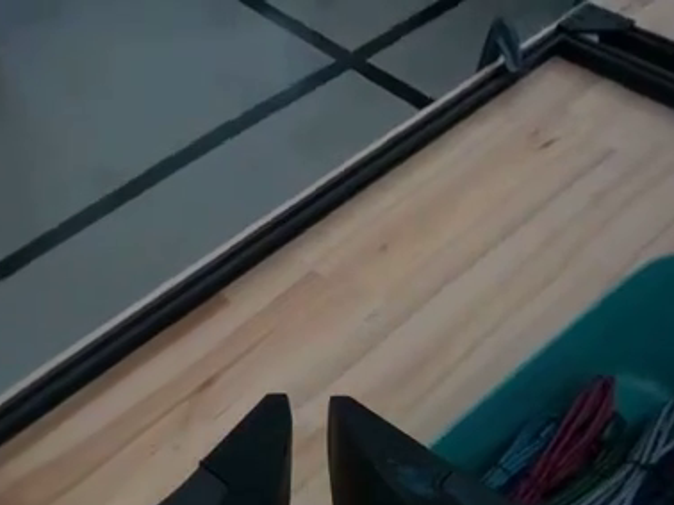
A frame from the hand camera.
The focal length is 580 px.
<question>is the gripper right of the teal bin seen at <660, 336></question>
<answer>no</answer>
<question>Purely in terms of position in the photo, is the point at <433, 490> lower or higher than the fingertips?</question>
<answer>lower</answer>
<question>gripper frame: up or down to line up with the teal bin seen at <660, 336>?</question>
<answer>down</answer>
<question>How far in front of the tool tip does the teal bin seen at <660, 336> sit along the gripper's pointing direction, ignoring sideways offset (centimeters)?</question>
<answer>29 cm</answer>
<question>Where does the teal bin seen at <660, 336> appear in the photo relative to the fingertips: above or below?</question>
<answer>above</answer>
